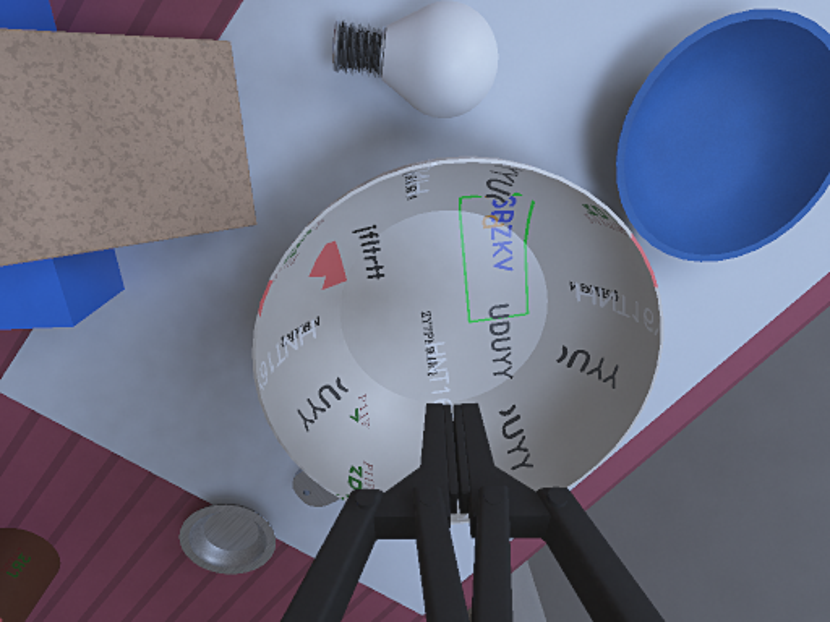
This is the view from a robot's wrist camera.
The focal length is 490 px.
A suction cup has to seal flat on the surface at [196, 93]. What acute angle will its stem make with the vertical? about 35°
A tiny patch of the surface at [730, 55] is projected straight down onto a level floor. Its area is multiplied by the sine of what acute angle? about 48°
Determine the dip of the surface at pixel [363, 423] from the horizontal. about 52°
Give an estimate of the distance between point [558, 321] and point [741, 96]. about 12 centimetres
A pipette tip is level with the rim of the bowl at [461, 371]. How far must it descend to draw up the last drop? about 5 centimetres
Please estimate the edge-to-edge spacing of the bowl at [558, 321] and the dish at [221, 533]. about 8 centimetres
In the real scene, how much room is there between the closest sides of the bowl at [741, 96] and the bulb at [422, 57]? about 5 centimetres
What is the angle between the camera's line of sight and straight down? about 23°
